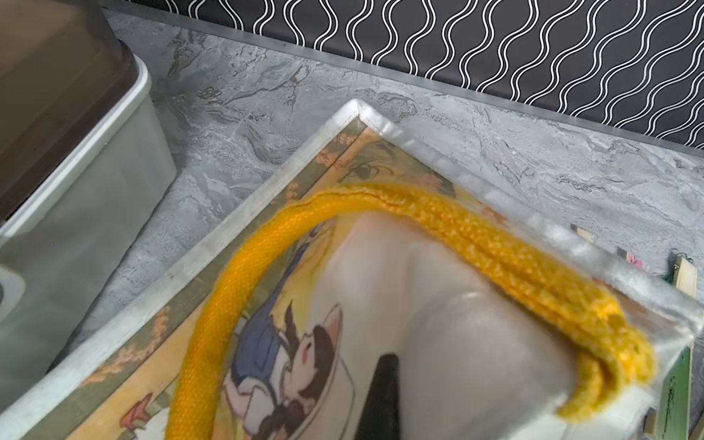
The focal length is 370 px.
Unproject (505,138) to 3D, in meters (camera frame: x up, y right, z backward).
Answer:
(0.102, 0.208, -0.457)

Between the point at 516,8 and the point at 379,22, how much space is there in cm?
17.3

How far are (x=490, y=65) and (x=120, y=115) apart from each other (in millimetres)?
426

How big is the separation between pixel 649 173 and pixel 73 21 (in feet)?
2.101

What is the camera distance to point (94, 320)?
332 mm

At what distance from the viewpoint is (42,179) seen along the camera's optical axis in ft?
0.748

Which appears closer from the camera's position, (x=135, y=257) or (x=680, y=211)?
(x=135, y=257)

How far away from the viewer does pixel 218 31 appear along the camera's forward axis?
0.480 metres

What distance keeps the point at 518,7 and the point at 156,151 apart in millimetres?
410

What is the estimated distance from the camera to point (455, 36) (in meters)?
0.440

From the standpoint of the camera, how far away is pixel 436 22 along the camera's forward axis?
429 millimetres

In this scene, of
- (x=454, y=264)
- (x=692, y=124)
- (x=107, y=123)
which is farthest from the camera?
(x=692, y=124)

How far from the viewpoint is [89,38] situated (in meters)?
0.225

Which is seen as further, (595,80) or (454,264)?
(595,80)

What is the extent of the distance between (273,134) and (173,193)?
0.109 metres

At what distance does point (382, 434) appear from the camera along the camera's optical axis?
0.071 metres

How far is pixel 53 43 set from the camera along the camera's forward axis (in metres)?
0.209

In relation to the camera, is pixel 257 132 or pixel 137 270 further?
pixel 257 132

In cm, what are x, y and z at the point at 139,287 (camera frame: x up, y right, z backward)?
(-4.9, -17.1, -34.4)

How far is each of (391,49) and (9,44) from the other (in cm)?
38.1

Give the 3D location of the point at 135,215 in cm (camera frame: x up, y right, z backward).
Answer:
(0.7, -17.2, -33.1)

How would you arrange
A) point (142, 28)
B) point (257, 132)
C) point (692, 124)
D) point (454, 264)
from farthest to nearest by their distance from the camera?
point (692, 124), point (142, 28), point (257, 132), point (454, 264)

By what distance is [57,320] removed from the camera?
29.4cm
